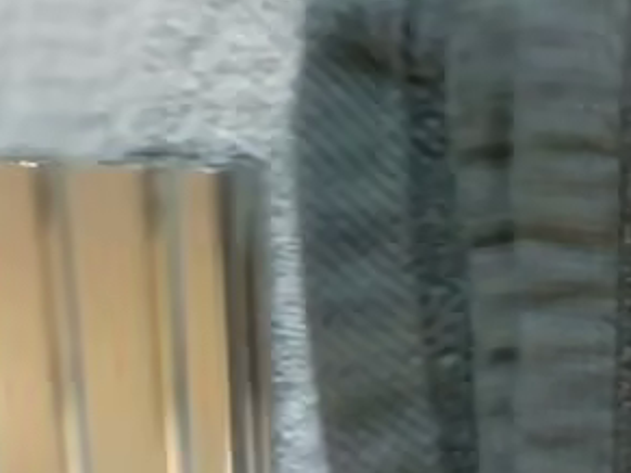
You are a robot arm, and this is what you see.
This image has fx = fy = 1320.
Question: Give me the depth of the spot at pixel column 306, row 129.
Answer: Roughly 0.195 metres

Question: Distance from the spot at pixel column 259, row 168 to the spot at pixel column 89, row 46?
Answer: Roughly 0.033 metres

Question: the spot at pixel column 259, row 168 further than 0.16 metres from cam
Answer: Yes

